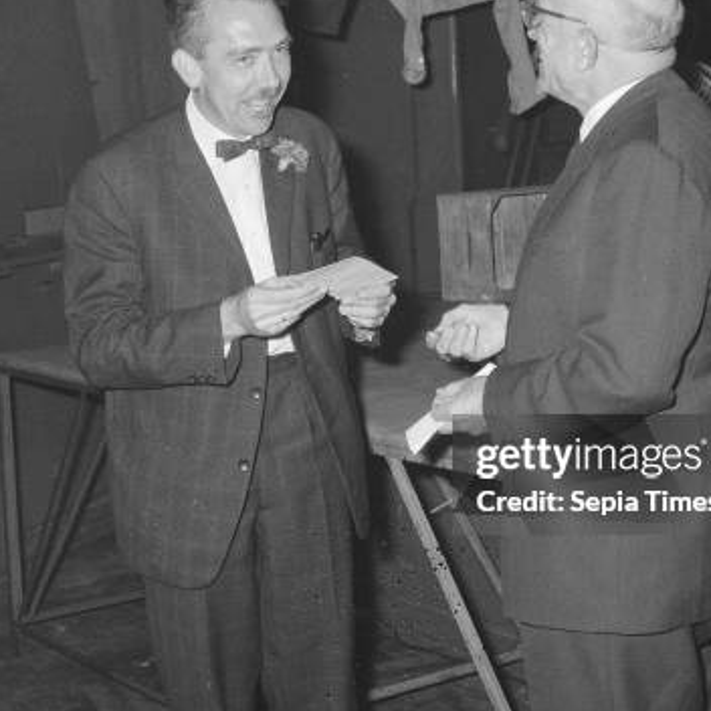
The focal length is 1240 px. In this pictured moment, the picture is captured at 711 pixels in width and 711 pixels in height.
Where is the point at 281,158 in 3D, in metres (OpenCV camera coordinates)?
(-0.16, -0.42, 2.63)

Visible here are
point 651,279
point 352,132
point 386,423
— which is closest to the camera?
point 651,279

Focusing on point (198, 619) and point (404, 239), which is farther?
point (404, 239)

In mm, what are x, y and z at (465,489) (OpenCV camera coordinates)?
(364, 442, 4162)

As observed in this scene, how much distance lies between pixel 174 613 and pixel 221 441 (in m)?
0.37

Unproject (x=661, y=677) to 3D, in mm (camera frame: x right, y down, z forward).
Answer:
(505, 529, 2100)

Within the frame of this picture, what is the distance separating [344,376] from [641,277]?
38.5 inches

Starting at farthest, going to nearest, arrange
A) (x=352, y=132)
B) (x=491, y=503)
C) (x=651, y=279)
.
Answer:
(x=352, y=132), (x=491, y=503), (x=651, y=279)

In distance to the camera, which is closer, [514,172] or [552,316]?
[552,316]

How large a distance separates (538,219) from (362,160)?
592 centimetres

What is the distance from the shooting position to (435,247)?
829cm

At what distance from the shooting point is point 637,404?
1948 mm

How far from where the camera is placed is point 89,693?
178 inches

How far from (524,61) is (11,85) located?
2.79m

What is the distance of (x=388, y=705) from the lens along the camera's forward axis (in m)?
4.31

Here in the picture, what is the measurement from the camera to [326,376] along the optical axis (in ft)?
8.74

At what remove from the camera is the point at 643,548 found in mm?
2057

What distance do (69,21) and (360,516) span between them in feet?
13.7

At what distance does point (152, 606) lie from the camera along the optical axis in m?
2.66

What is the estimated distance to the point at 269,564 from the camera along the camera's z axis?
2651 mm

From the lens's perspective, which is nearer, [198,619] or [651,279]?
[651,279]

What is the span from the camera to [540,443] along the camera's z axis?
81.3 inches

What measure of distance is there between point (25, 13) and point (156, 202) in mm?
3725
